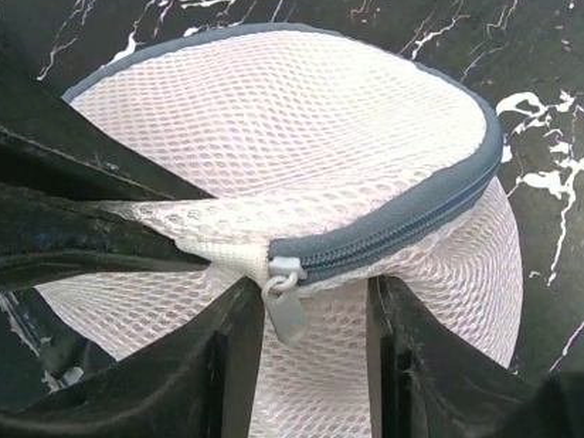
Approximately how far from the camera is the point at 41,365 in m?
0.37

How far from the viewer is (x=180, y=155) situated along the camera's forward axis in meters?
0.18

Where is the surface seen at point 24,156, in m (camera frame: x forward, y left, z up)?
(0.113, 0.047, 0.011)

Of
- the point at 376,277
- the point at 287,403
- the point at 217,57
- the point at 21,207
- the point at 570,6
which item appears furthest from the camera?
the point at 570,6

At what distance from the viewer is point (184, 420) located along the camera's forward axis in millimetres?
84

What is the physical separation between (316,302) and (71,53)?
29.1 cm

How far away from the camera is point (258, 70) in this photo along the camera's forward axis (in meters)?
0.21

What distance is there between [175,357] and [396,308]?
0.05 meters

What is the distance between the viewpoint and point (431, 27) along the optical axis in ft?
0.99

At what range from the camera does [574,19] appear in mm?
276

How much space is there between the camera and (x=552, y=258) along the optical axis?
0.891ft

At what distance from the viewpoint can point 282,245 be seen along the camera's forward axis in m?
0.13

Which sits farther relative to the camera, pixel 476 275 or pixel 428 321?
pixel 476 275

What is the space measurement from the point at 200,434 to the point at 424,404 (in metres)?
0.04

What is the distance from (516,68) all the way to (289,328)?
0.20 metres

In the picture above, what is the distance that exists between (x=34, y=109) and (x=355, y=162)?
0.08 m

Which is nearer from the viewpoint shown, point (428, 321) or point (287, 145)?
point (428, 321)

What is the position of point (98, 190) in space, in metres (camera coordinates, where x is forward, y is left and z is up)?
(0.129, 0.039, 0.006)

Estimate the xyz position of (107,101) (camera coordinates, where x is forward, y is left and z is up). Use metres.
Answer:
(0.210, 0.061, 0.039)

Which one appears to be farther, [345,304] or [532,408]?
[345,304]

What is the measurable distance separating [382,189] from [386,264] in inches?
0.70

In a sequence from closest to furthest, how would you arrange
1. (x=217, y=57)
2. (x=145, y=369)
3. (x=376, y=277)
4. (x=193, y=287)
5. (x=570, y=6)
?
(x=145, y=369), (x=376, y=277), (x=193, y=287), (x=217, y=57), (x=570, y=6)

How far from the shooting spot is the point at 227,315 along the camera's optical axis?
11.8 cm
